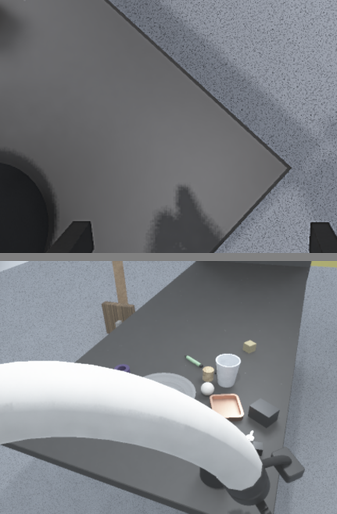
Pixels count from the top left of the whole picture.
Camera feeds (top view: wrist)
The depth of the point at column 263, row 196 is 192 mm.
Going straight from the point at column 15, row 86 to the point at column 263, row 196 covers 162 mm.
Checking the point at column 15, row 86 against the point at column 159, row 205, the farther from the camera turns out to be the point at column 15, row 86.
